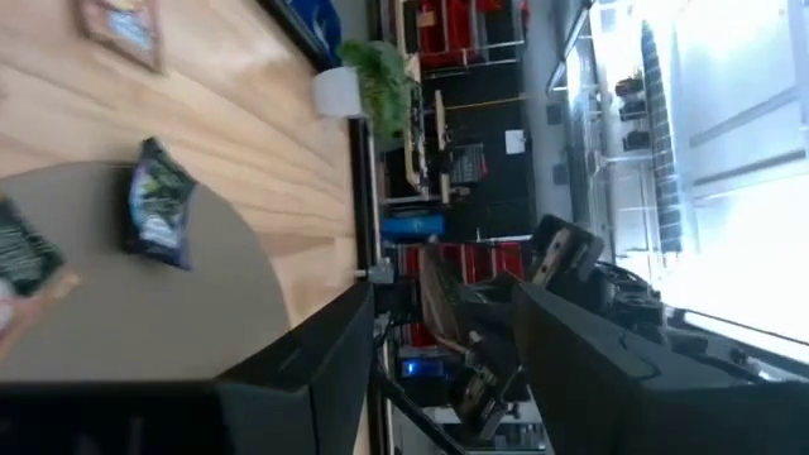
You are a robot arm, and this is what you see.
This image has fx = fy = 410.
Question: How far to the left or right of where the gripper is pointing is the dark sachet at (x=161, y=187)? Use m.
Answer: For the dark sachet at (x=161, y=187): 0.170 m left.

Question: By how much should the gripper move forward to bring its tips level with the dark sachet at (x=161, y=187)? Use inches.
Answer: I'd say 6.3 in.

